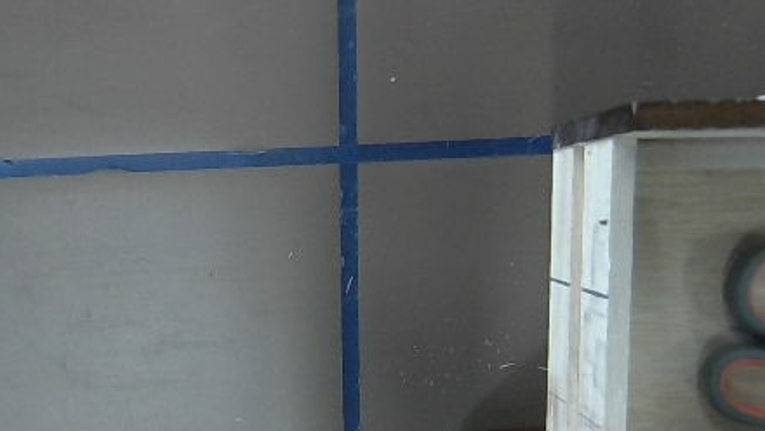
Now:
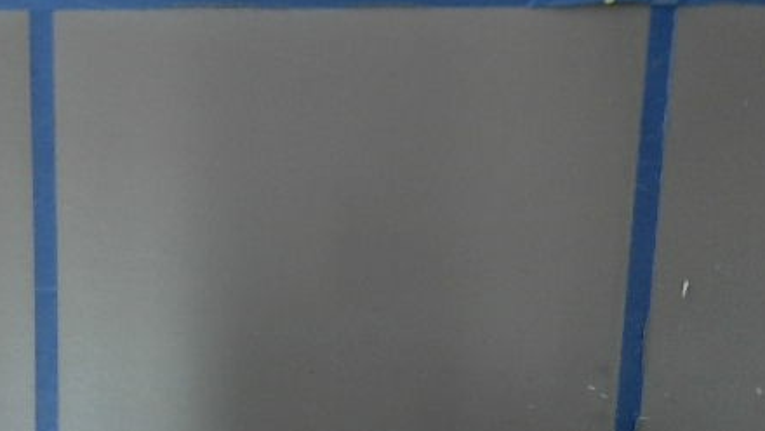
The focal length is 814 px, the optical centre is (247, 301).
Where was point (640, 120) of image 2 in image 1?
out of view
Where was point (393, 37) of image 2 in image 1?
out of view
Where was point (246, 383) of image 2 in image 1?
out of view
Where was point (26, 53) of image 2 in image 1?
out of view
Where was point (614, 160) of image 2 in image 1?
out of view
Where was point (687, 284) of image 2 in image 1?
out of view
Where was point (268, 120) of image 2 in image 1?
out of view
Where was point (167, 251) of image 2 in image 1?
out of view
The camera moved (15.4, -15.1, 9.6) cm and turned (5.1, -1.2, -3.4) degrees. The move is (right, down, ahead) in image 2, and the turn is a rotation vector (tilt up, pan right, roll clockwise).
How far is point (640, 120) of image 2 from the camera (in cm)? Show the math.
Match in image 1: out of view, so can't triangulate
Depth ≈ 31.6 cm
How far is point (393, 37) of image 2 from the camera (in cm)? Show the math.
Match in image 1: out of view, so can't triangulate
Depth ≈ 31.8 cm
